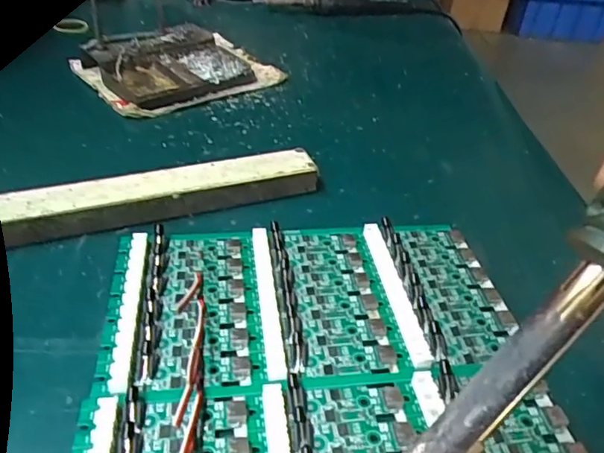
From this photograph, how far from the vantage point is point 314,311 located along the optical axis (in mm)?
255

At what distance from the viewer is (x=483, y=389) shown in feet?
0.527

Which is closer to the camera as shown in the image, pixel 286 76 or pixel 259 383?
pixel 259 383

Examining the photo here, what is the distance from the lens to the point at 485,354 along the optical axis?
0.242 metres

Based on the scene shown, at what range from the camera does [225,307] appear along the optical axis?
0.834 ft

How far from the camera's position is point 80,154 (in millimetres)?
363

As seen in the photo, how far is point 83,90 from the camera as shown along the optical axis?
0.430 metres

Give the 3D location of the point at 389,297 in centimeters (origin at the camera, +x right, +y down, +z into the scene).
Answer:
(4.3, 3.5, 26.5)

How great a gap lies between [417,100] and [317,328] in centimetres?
27.9

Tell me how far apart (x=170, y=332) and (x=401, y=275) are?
0.119m

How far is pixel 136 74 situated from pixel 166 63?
0.030 metres

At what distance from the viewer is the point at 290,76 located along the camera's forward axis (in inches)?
18.97

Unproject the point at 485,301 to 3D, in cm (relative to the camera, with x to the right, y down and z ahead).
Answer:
(9.2, 3.8, 26.8)

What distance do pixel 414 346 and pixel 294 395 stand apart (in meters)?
0.060

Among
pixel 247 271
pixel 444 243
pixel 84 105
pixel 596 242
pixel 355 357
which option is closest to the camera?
pixel 596 242

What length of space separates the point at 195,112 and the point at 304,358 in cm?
25.1

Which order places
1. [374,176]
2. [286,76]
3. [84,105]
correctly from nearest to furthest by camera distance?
[374,176] < [84,105] < [286,76]

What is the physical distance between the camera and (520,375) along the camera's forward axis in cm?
15.9

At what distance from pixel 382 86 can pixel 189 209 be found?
24.5cm

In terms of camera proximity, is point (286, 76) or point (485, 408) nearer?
point (485, 408)

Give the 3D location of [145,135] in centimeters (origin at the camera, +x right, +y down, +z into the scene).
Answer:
(-11.3, -6.6, 38.8)

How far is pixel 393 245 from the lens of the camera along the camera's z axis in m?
0.293

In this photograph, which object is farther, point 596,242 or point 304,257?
point 304,257
